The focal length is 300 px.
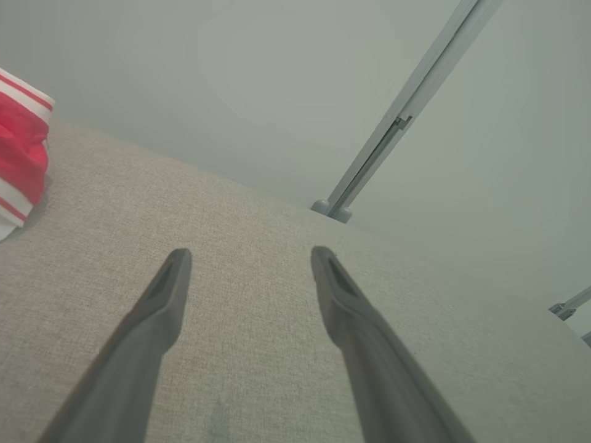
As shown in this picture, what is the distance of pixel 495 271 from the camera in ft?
3.438

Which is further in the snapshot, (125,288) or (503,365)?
(503,365)

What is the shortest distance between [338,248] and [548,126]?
698 mm

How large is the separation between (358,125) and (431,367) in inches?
20.87

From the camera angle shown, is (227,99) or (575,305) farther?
(575,305)

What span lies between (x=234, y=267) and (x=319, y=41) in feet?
1.643

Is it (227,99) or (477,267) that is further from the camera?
(477,267)

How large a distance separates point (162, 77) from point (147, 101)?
2.32 inches

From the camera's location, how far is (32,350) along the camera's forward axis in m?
0.135

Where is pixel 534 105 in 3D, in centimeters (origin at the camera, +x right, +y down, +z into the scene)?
(51.6, -25.2, 69.8)

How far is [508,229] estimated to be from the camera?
93.0cm

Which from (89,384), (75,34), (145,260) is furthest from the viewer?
(75,34)

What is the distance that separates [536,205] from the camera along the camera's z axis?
0.882 meters

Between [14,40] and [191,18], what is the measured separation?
0.335m

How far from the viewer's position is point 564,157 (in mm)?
790

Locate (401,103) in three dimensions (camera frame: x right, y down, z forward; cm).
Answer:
(22.0, -24.9, 66.0)

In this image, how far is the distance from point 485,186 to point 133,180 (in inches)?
33.24

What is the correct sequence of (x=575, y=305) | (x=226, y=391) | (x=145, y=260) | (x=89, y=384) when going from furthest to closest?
(x=575, y=305), (x=145, y=260), (x=226, y=391), (x=89, y=384)

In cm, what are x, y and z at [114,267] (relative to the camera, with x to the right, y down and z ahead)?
(-12.3, 3.2, 19.1)

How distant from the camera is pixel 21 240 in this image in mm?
172

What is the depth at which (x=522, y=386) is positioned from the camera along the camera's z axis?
0.993 ft

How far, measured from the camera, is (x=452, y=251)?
0.969 metres

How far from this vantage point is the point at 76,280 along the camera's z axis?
0.171 m
